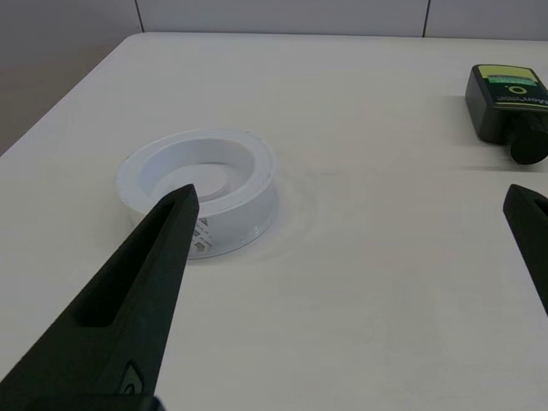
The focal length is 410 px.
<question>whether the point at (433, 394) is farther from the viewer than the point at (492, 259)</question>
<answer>no</answer>
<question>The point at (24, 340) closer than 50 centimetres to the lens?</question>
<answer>yes</answer>
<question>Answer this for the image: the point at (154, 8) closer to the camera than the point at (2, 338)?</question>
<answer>no</answer>
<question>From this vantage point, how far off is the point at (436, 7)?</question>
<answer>approximately 54 centimetres</answer>
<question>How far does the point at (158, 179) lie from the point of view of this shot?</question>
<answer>approximately 30 centimetres</answer>
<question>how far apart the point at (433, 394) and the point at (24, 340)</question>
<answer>approximately 21 centimetres</answer>
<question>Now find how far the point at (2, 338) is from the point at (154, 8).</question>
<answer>approximately 49 centimetres</answer>
